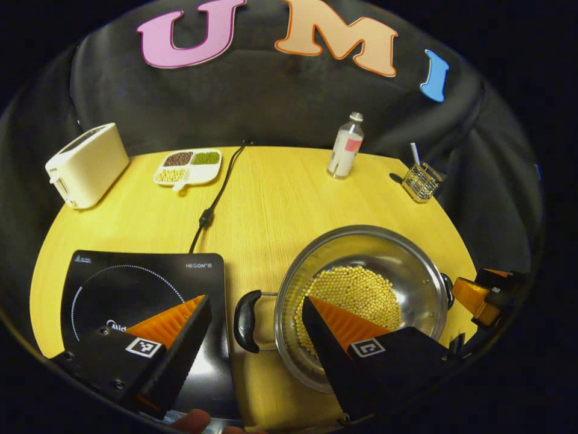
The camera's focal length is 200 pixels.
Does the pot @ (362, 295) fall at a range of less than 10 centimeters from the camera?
No
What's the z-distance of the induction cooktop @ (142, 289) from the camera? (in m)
Maybe 0.168 meters.
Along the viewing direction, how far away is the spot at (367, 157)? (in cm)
Somewhere near 60.6 centimeters.
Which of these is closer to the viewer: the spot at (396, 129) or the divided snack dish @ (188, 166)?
The divided snack dish @ (188, 166), I think.
